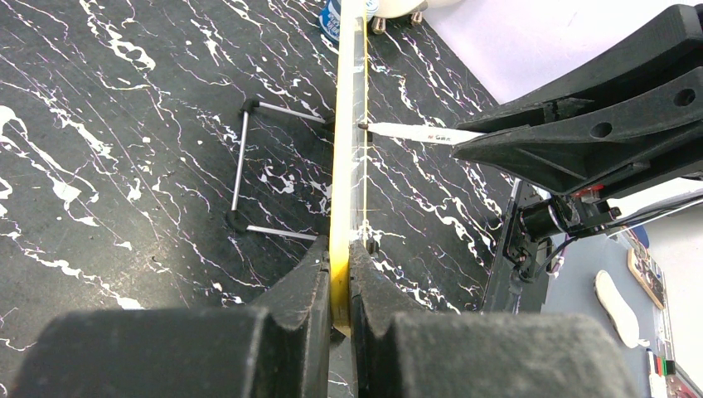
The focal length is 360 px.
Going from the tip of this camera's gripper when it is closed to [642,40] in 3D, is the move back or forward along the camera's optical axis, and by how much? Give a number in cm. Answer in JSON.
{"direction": "forward", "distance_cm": 2.6}

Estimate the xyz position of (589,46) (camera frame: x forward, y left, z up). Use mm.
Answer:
(653, -452, 288)

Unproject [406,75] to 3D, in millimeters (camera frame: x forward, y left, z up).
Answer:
(609, -105, 216)

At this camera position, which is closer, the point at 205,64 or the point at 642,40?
the point at 642,40

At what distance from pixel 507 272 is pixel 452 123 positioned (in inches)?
10.65

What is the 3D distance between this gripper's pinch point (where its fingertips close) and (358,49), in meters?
0.087

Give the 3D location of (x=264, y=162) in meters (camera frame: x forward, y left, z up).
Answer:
(0.396, 0.089, 0.044)

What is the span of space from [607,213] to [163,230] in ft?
1.868

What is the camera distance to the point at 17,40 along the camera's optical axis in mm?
305

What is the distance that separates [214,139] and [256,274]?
0.147m

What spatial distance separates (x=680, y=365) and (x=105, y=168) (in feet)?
3.816

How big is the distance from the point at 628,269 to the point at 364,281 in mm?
1015

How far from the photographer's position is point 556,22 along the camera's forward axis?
649mm

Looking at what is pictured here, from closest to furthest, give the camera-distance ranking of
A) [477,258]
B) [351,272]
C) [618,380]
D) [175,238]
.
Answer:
[618,380] → [351,272] → [175,238] → [477,258]

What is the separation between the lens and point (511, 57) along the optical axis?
28.34 inches

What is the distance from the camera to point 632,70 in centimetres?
17.7

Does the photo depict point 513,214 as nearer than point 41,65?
No

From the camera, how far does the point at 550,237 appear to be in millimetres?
654

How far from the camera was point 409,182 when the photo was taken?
1.691 ft

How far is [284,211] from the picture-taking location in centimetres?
38.8

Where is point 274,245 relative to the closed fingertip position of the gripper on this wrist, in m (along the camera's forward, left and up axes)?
(0.218, 0.070, -0.026)

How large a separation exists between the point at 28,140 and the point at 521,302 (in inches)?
24.92

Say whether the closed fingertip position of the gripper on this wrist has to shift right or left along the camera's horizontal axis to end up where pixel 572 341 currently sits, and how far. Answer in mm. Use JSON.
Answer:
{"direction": "right", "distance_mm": 24}

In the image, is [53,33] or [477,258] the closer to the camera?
[53,33]

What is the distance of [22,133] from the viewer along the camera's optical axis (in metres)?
0.283

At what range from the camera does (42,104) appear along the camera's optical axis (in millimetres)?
297

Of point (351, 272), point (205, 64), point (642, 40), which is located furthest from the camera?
point (205, 64)
